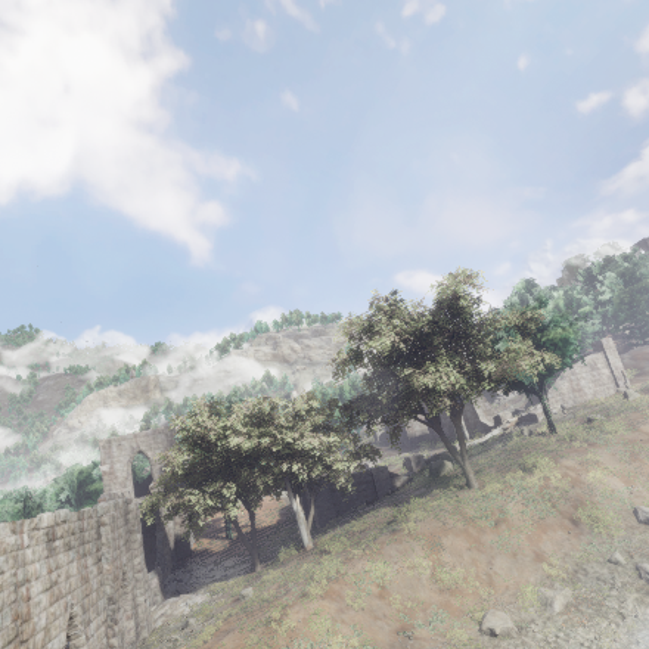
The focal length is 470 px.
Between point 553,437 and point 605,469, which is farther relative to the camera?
point 553,437

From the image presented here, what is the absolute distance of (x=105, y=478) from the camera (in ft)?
125

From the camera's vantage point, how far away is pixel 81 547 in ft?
53.8

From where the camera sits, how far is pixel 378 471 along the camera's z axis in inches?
1398

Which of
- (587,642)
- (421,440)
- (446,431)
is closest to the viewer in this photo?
(587,642)

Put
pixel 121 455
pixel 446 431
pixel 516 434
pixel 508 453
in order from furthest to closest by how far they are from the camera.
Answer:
pixel 446 431 > pixel 121 455 > pixel 516 434 > pixel 508 453

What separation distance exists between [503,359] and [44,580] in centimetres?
2266

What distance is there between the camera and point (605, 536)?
842 inches

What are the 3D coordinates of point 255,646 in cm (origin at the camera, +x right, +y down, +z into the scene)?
(-237, 1112, 1619)

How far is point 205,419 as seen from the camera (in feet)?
94.1

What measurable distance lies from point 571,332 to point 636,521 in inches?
538

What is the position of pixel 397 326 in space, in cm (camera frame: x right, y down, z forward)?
(388, 23, 2543)

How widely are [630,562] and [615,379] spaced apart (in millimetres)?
27688

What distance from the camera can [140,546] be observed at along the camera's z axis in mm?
24095

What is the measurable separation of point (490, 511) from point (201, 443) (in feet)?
50.8

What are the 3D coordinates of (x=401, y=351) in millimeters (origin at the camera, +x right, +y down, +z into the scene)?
(4301, 1644, 26553)

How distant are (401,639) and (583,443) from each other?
17728mm

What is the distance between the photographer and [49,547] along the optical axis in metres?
13.7

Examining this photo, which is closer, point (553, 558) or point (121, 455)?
point (553, 558)

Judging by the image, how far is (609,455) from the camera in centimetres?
2703

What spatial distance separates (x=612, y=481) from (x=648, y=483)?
172 cm

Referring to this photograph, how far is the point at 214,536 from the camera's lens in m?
41.1

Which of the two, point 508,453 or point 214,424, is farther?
point 508,453
